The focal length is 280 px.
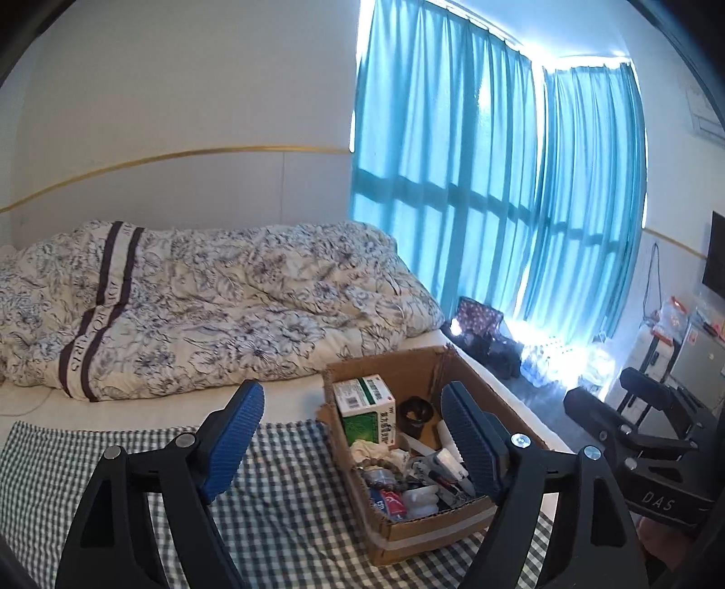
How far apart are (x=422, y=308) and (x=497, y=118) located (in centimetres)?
168.9

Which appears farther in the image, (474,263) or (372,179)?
(474,263)

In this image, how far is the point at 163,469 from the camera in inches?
2.39

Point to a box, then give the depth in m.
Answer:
[425, 530], 0.203 m

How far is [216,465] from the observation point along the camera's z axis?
72 millimetres

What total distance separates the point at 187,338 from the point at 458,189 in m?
1.673

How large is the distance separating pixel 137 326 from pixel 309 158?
1.005m

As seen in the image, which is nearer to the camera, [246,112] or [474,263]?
[246,112]

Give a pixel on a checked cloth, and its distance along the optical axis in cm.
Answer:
(289, 502), 33.2 cm

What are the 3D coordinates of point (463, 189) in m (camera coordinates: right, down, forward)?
(0.713, -0.772, 1.560)

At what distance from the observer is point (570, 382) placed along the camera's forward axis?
134.6 cm

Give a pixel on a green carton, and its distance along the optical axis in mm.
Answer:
[367,407], 361 mm

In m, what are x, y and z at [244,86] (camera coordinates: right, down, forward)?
(-0.481, -1.014, 0.890)

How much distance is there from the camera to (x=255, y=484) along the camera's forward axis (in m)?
0.358

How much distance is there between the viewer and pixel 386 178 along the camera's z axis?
137.4cm

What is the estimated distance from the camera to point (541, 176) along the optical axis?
1.628 metres

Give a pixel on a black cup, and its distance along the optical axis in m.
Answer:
[414, 414], 0.476 m

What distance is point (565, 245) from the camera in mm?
1648

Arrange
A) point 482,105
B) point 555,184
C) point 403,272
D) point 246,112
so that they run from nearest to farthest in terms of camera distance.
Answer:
point 403,272 → point 246,112 → point 482,105 → point 555,184

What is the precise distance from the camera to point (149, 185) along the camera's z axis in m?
0.919

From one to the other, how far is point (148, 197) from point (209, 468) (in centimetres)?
135.4
